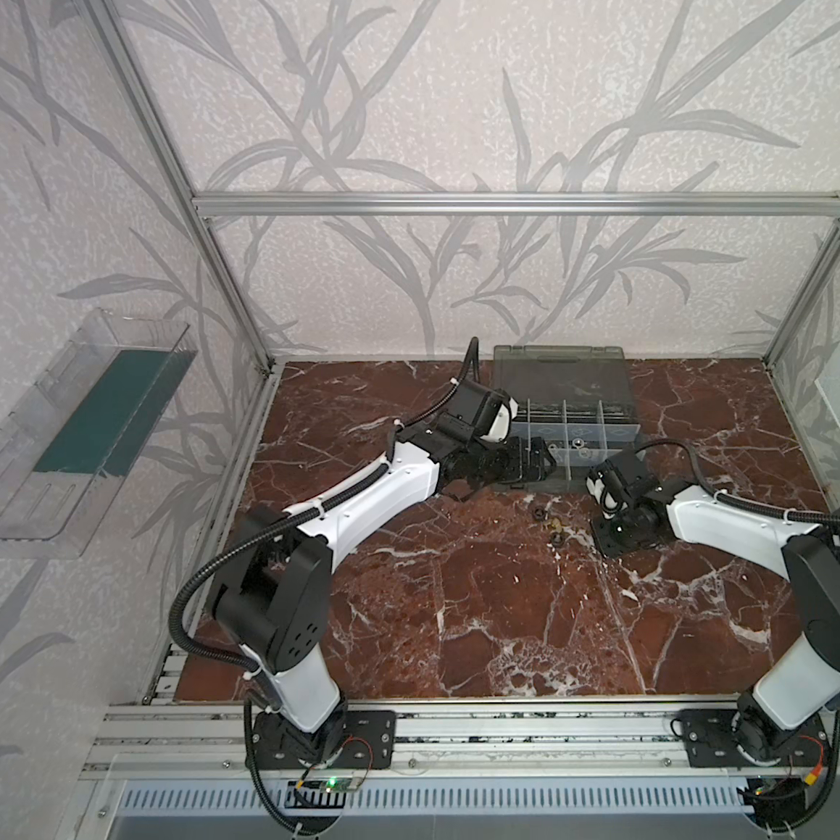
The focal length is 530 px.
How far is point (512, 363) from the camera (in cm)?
125.5
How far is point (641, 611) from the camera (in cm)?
87.5
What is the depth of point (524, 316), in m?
1.199
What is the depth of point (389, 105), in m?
0.863
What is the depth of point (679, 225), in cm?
103.2
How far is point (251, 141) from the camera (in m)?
0.896
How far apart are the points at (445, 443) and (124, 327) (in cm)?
53.9
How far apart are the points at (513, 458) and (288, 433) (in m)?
0.563
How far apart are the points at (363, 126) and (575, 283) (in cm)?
50.8
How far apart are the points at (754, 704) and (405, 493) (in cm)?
50.6
